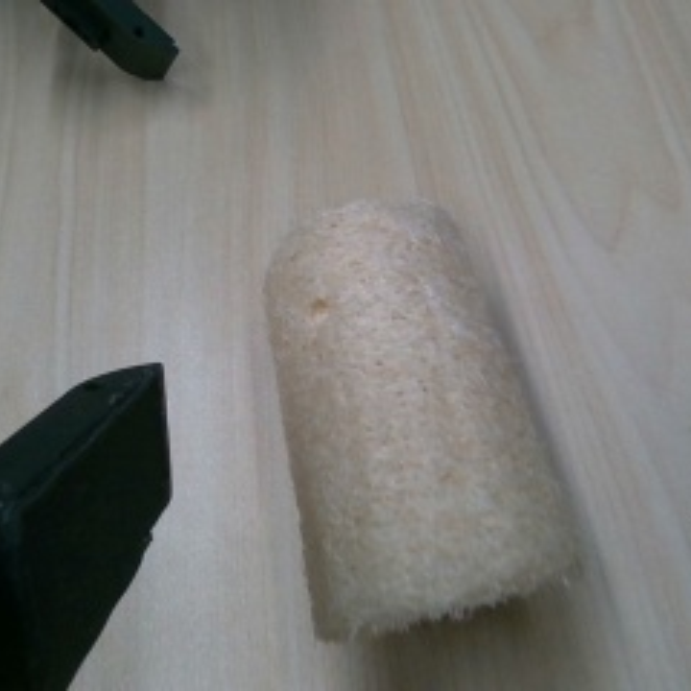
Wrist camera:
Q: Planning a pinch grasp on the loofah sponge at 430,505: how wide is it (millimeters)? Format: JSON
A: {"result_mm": 46}
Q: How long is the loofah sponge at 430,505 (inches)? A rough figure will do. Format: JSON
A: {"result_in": 3}
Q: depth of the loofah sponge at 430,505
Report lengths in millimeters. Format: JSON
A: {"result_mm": 99}
